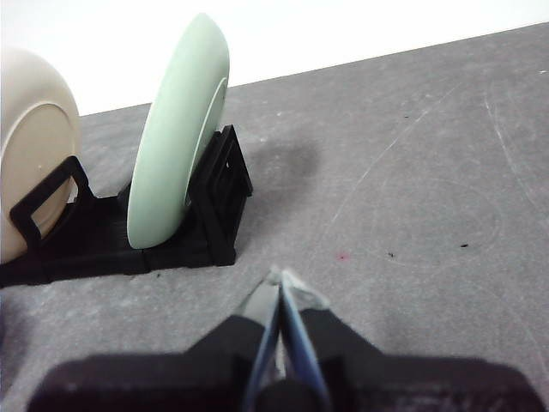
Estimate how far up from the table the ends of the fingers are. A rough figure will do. 12 centimetres
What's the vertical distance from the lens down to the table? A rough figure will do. 21 centimetres
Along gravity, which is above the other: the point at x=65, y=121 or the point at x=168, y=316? the point at x=65, y=121
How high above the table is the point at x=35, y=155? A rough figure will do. 10 centimetres
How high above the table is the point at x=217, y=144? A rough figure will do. 8 centimetres
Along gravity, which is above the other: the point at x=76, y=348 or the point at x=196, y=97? the point at x=196, y=97
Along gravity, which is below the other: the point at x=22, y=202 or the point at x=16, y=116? the point at x=22, y=202
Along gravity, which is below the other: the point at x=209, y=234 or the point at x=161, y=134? the point at x=209, y=234
